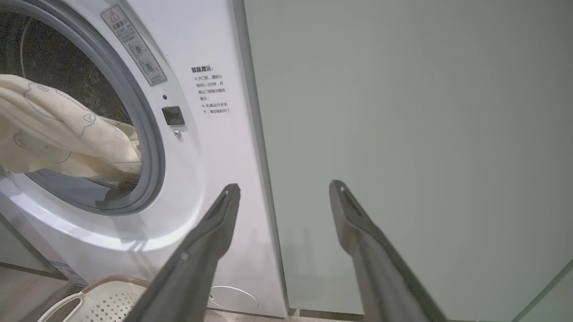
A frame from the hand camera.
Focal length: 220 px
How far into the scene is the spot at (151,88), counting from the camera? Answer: 24.9cm
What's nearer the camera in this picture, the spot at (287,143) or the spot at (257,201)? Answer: The spot at (287,143)
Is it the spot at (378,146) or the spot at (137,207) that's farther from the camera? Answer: The spot at (137,207)
